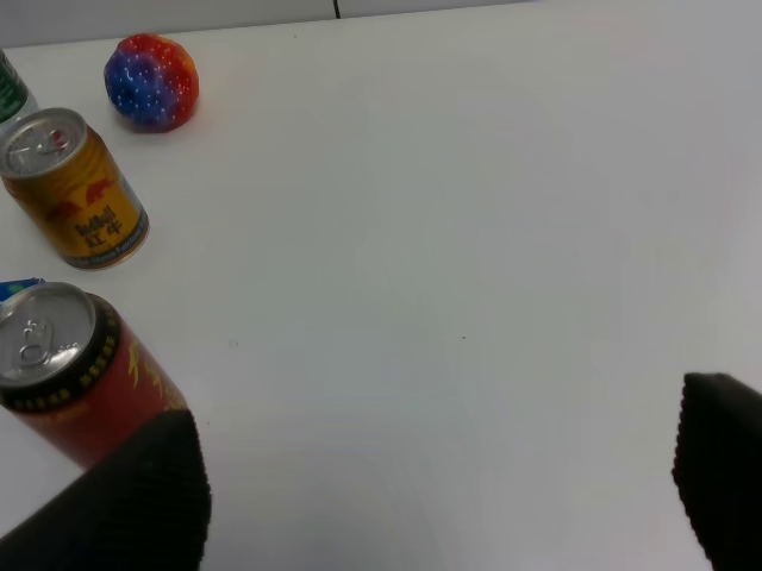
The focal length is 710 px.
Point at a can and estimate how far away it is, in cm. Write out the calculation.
Location: (60, 171)
Edge pixels: (33, 220), (111, 157)
Span in the image = sqrt((111 - 33)^2 + (220 - 157)^2) = 100 px
Real span ≈ 6.0 cm
Distance from the camera = focal length * real span / span in the image = 710 * 6.0 / 100 = 42.6 cm
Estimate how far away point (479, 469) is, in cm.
36.6
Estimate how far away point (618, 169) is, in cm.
47.6
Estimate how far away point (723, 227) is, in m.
0.437
